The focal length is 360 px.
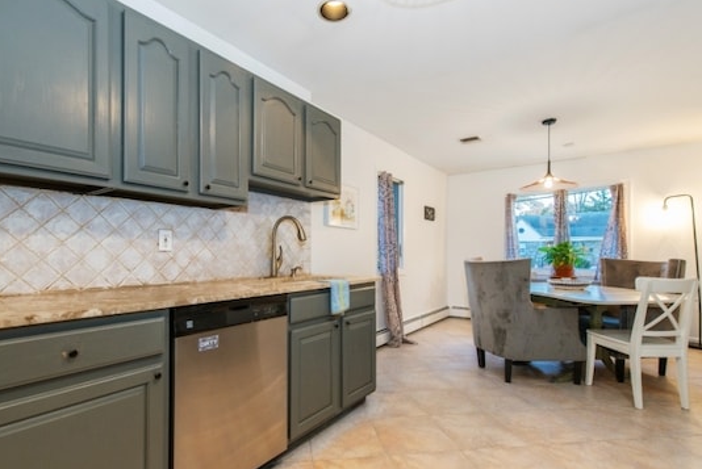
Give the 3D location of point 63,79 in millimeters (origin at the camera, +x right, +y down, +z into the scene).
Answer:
(-1081, -582, 1279)

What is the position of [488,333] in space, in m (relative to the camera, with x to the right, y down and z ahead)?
(1.20, 0.88, 3.24)

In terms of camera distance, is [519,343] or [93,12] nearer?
[93,12]

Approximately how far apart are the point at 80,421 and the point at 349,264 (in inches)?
108

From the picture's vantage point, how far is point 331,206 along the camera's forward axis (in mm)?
3391

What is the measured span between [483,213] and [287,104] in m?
4.49

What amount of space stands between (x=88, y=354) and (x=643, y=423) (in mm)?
3154

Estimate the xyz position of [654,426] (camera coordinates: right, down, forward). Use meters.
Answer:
(1.92, 1.23, 2.40)

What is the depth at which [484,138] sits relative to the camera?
4384 mm

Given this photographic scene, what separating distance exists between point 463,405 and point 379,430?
762 millimetres

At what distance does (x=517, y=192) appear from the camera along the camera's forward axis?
5757mm

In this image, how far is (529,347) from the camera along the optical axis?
120 inches

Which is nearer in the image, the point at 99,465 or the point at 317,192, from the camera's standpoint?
the point at 99,465

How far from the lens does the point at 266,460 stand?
1.67 m

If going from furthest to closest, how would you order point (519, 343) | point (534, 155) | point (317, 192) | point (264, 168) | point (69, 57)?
point (534, 155), point (519, 343), point (317, 192), point (264, 168), point (69, 57)

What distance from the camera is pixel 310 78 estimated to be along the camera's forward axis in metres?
2.77

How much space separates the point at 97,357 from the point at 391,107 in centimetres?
302

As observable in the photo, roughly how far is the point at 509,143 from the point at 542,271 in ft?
6.94

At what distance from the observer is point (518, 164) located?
5.68 metres

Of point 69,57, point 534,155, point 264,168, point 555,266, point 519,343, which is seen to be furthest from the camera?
point 534,155

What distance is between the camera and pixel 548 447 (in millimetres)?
2098

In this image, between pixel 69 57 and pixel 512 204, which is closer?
pixel 69 57

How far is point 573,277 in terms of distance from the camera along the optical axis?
396 cm
